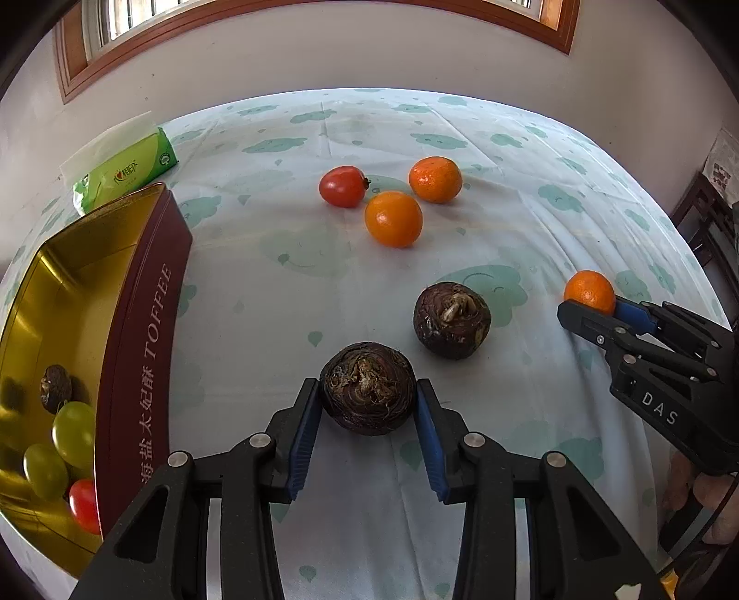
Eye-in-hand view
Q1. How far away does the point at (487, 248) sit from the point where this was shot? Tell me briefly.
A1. Roughly 18 centimeters.

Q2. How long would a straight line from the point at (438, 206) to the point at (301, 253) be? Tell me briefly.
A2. roughly 11 centimeters

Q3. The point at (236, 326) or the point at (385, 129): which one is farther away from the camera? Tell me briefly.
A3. It would be the point at (385, 129).

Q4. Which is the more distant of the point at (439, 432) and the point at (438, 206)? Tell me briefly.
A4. The farther one is the point at (438, 206).

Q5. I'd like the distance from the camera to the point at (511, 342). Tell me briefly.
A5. It's roughly 15 centimeters from the lens.

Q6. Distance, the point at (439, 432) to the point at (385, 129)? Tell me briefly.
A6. Around 33 centimeters, point to point.

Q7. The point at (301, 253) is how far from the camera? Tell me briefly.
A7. It's 17 centimeters away.

